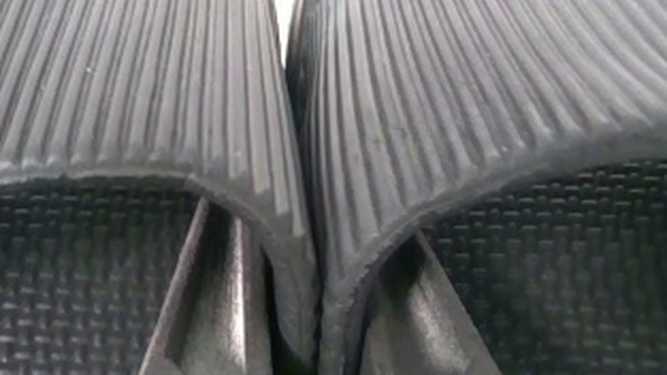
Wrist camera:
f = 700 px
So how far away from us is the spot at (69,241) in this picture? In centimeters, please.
~14.0 centimeters

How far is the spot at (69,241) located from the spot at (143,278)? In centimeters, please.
~1.8 centimeters

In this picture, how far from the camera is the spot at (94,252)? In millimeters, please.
~140 millimeters

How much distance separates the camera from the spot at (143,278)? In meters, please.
~0.138 meters

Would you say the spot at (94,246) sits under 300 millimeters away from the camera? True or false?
True

